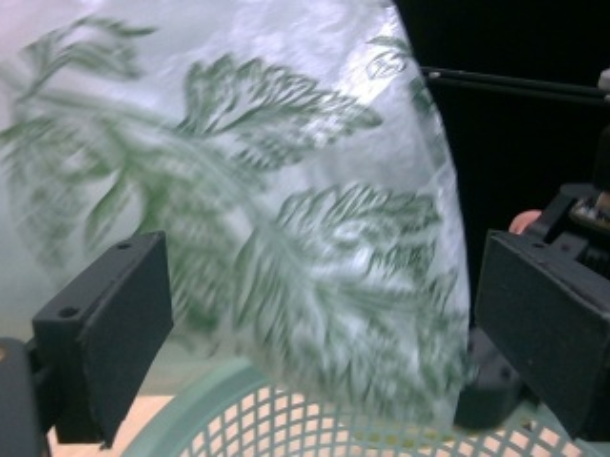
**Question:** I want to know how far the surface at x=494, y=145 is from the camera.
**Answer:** 111.6cm.

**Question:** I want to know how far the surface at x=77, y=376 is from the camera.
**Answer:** 6.4cm.

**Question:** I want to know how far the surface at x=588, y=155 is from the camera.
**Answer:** 101.9cm.

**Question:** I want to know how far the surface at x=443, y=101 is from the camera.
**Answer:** 115.7cm.

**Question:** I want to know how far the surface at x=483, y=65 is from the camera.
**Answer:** 108.8cm.

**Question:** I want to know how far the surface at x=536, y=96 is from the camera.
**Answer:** 103.5cm.

